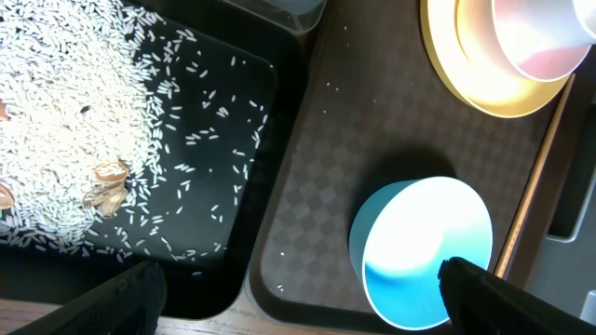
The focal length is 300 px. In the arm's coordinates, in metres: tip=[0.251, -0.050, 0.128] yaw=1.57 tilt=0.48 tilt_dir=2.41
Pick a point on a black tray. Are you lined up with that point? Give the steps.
Black tray: at (48, 277)
Spot straight below the gripper: (238, 195)
Gap right in the picture ~ -0.117 m
Gap up in the picture ~ -0.044 m
Picture right, in the arm's axes = (cos(yaw), sin(yaw)) = (cos(1.57), sin(1.57)) = (0.001, 1.000)
Picture up, in the arm's axes = (-sin(yaw), cos(yaw)) = (-1.000, 0.001)
Move = gap right * picture right + gap up * picture up = -0.117 * (0.001, 1.000) + (-0.044) * (-1.000, 0.001) = (0.044, -0.117) m
Goal = tip + move = (0.251, -0.050) + (0.044, -0.117) = (0.295, -0.167) m
Distance to move = sqrt(0.044**2 + (-0.117)**2) = 0.125 m
Lined up (within 0.02 m)? 0.125 >= 0.02, so no
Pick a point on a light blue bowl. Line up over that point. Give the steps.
Light blue bowl: at (421, 226)
Spot straight below the gripper: (238, 195)
Gap right in the picture ~ 0.162 m
Gap up in the picture ~ -0.035 m
Picture right, in the arm's axes = (cos(yaw), sin(yaw)) = (cos(1.57), sin(1.57)) = (0.001, 1.000)
Picture up, in the arm's axes = (-sin(yaw), cos(yaw)) = (-1.000, 0.001)
Move = gap right * picture right + gap up * picture up = 0.162 * (0.001, 1.000) + (-0.035) * (-1.000, 0.001) = (0.035, 0.162) m
Goal = tip + move = (0.251, -0.050) + (0.035, 0.162) = (0.286, 0.112) m
Distance to move = sqrt(0.035**2 + 0.162**2) = 0.166 m
Lined up before moving (within 0.02 m)? 0.166 >= 0.02, so no
